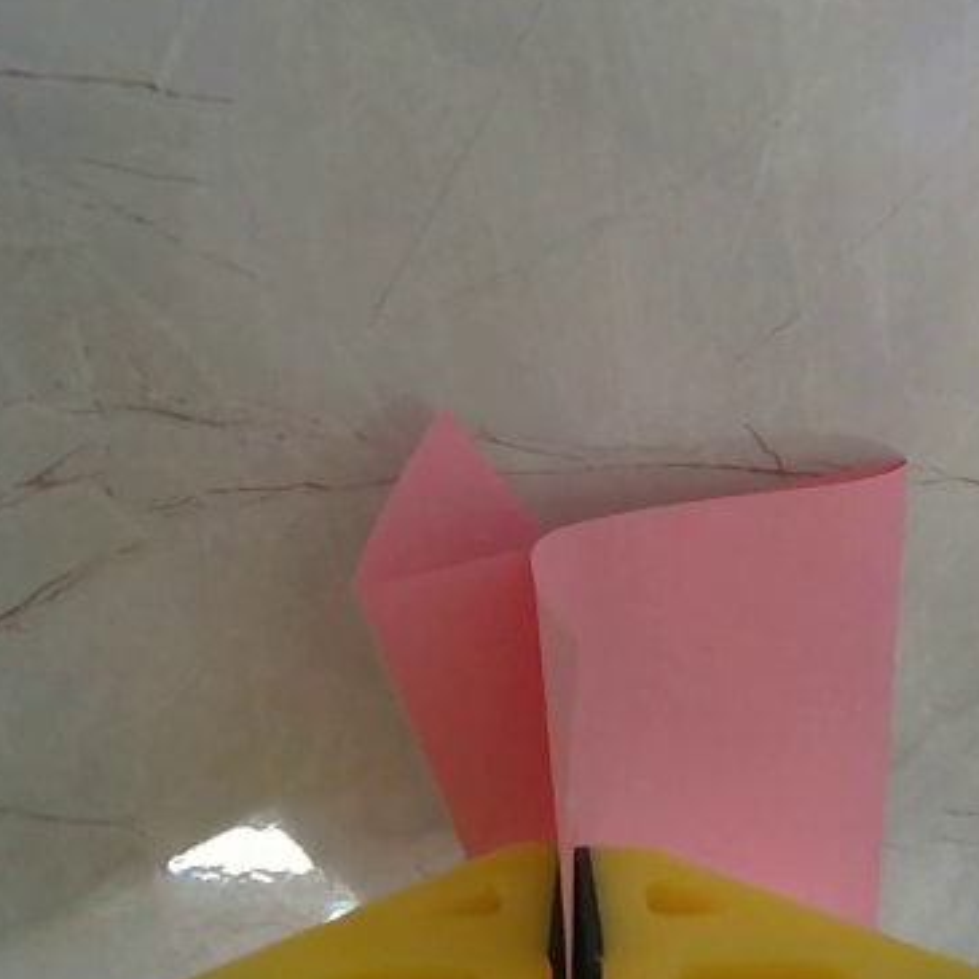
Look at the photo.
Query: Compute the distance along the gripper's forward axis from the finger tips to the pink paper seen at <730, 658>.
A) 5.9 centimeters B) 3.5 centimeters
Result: B
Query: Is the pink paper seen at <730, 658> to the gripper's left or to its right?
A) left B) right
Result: B
